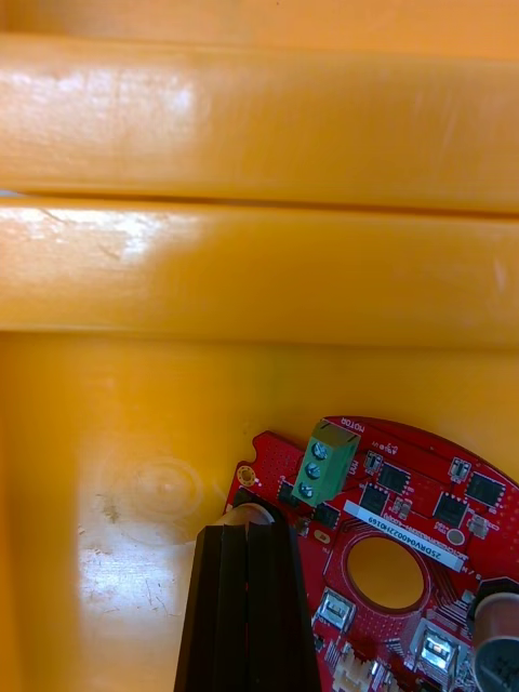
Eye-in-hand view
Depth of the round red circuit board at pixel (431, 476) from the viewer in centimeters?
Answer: 10.1 cm from the camera.
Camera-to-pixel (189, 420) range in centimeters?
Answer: Looks like 11.8 cm.
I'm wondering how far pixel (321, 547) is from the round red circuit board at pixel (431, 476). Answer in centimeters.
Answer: It comes to 3.3 cm.
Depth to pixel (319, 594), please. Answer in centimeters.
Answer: I'd say 10.9 cm.
